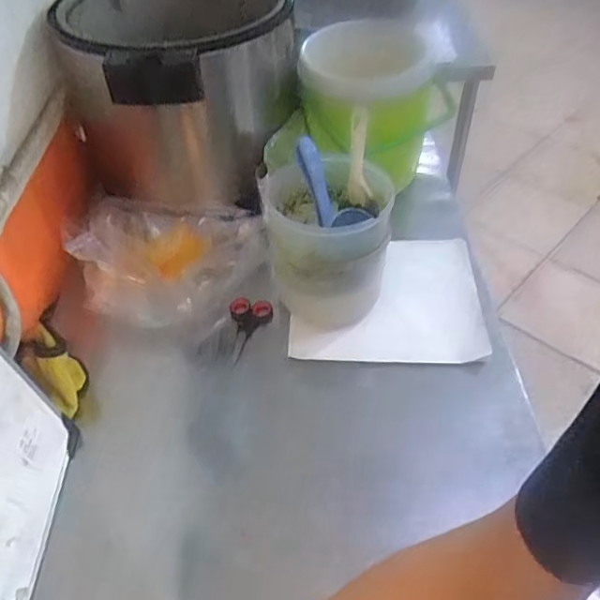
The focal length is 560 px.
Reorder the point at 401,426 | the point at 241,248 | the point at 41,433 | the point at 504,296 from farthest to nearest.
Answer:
1. the point at 504,296
2. the point at 241,248
3. the point at 401,426
4. the point at 41,433

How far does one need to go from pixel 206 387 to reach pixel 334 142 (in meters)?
0.50

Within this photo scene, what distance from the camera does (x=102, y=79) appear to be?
30.28 inches

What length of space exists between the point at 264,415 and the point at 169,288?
0.24 m

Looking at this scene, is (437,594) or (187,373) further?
(187,373)

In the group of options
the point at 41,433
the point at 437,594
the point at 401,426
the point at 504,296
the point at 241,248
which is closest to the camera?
the point at 437,594

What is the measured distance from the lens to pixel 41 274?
0.87m

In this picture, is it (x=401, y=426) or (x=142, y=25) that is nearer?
(x=401, y=426)

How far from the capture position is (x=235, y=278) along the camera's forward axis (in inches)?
33.34

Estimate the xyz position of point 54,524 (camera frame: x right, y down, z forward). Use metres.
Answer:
(-0.284, 0.260, 0.653)

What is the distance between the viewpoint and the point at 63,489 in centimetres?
67.1

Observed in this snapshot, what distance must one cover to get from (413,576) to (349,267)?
43.3cm

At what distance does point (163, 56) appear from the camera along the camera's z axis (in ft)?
2.52

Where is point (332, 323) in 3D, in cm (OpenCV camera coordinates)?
(4.7, 3.5, 82.2)

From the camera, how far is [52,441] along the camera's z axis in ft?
2.18

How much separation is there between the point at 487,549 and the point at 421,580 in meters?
0.05

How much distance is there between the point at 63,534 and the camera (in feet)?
2.14

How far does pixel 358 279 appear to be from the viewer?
0.75m

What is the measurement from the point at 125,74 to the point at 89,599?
66.4cm

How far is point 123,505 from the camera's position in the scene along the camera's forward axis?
69.4cm

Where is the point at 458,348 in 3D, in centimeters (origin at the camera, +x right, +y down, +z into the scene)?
(25.5, 7.8, 90.6)

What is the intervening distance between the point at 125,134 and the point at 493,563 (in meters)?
0.77

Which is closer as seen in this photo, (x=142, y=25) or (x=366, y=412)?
(x=366, y=412)
